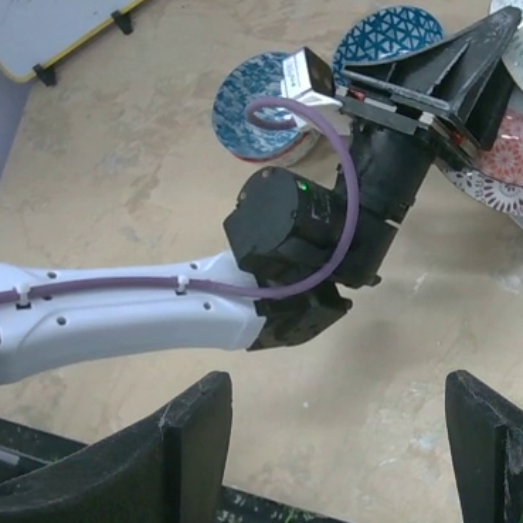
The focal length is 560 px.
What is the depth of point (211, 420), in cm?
12.3
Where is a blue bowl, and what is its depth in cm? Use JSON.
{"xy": [396, 30], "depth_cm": 57.2}
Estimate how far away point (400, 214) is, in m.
0.396
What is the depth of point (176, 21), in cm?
75.8
